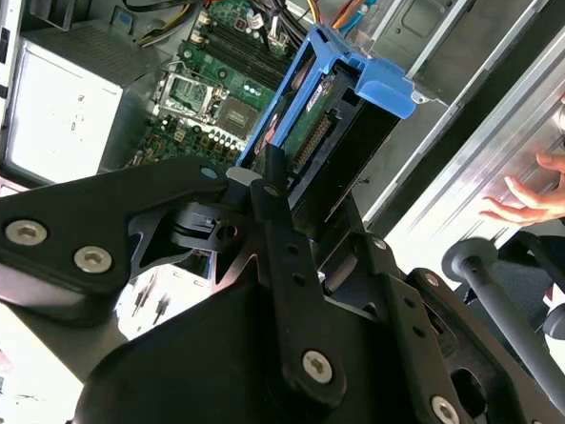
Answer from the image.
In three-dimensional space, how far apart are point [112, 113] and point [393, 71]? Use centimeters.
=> Straight line: 25.7 cm.
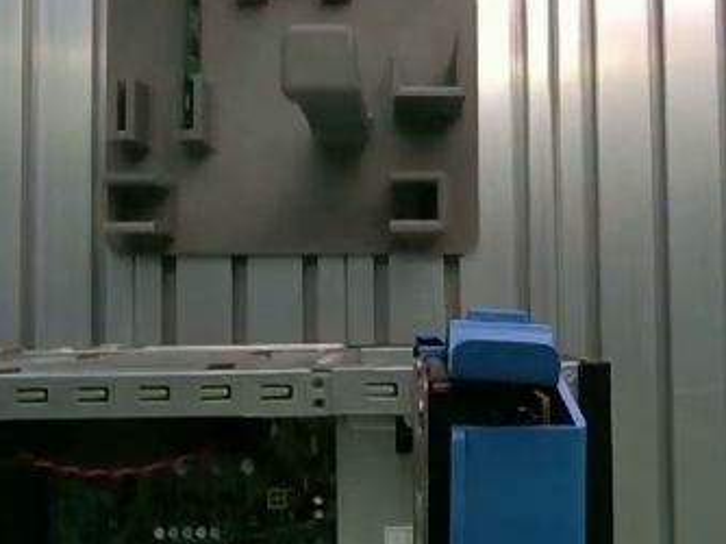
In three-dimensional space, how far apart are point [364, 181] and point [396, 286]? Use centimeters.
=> Straight line: 6.1 cm.
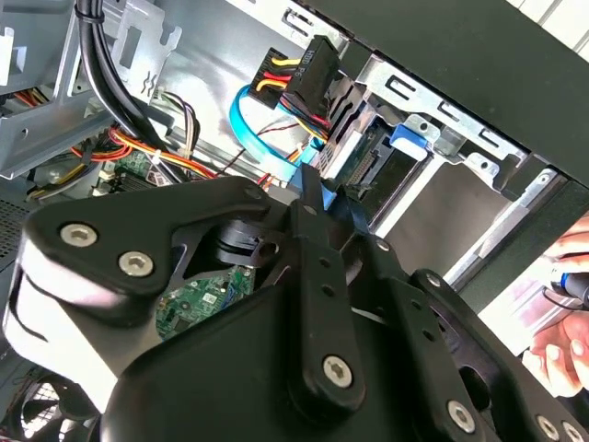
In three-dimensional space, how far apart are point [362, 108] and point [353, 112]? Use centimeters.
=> Straight line: 1.1 cm.
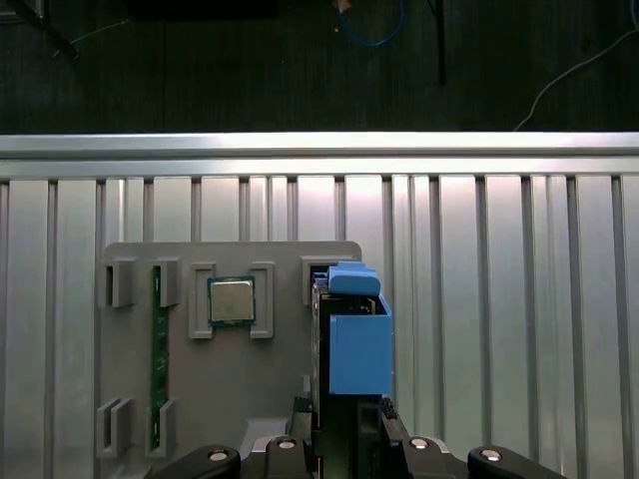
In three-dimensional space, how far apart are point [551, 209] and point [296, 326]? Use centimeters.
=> Straight line: 23.7 cm.
